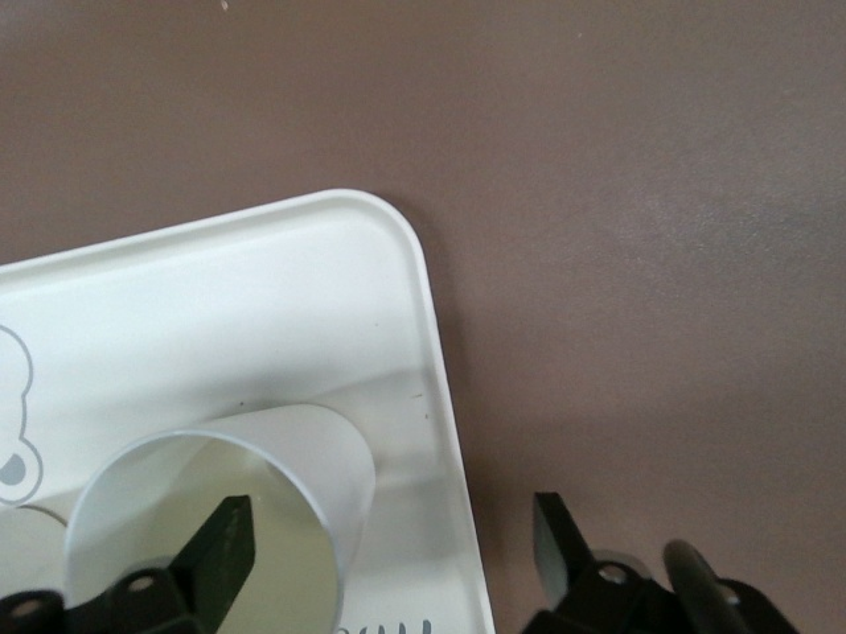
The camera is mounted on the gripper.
**Question:** Moving the tray seen at (265, 305) away from the photo's centre by pulling: which side is the puller on, left or right?
**Answer:** left

**Question:** If you push the tray seen at (265, 305) toward the centre of the photo, on which side of it are you, right or left?
**Answer:** left

**Question:** Suppose the cup seen at (159, 495) stays put and the gripper edges right from the camera's view. Does the gap between them shrink?
**Answer:** no

